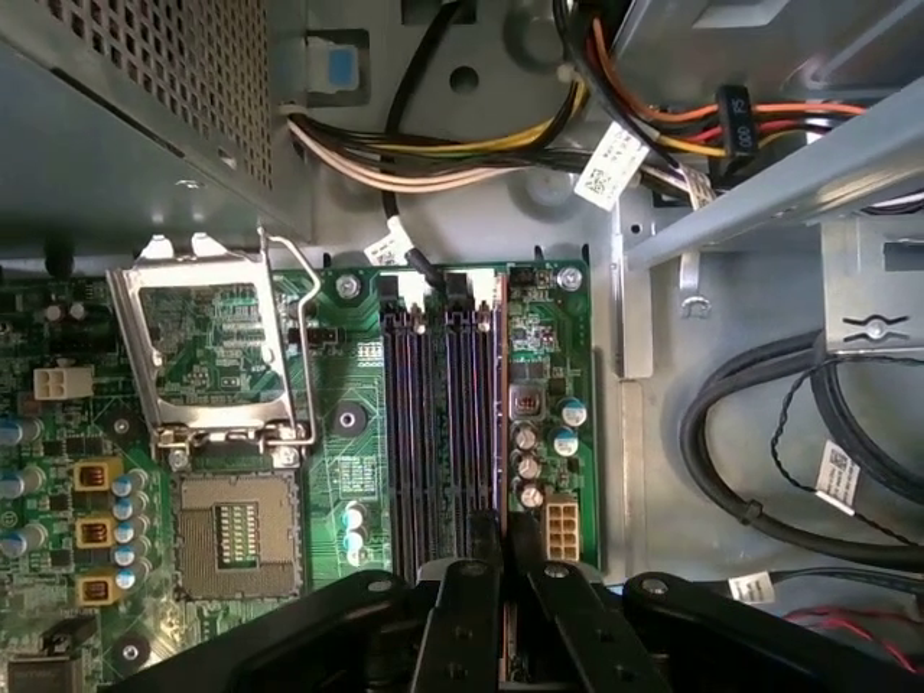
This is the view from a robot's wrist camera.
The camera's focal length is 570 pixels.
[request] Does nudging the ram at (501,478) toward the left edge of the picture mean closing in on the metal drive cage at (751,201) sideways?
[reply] No
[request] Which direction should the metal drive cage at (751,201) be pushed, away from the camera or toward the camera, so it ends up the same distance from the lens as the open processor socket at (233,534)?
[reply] Away from the camera
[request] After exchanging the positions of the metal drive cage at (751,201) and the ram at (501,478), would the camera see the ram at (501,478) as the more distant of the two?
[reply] No
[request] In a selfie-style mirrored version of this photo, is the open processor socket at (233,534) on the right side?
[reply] Yes
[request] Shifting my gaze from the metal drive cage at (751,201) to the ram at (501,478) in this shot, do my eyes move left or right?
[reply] Left
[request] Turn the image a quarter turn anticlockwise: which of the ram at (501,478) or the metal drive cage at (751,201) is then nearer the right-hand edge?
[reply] The ram
